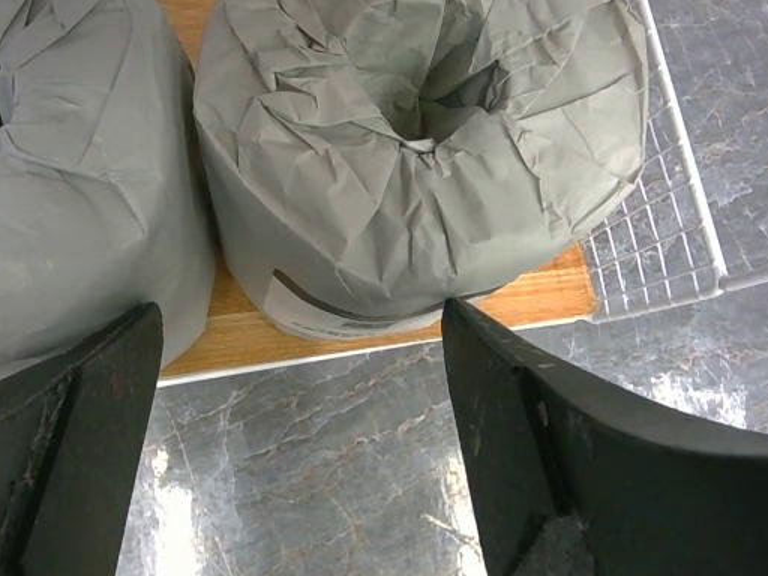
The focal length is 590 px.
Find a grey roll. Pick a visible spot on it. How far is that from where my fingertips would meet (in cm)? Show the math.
Where the fingertips would meet: pixel (300, 315), depth ≈ 14.9 cm
Grey roll: pixel (423, 81), depth ≈ 15.5 cm
Ahead = object depth - fingertip depth = 15.5 - 14.9 = 0.6 cm
Right of the fingertips ≈ 3.2 cm
Down from the fingertips ≈ -6.1 cm
Total distance = √(ahead² + right² + down²) = √(0.6² + 3.2² + (-6.1)²) = 6.9 cm
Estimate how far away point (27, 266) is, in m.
0.112
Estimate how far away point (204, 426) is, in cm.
22.7
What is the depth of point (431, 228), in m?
0.122
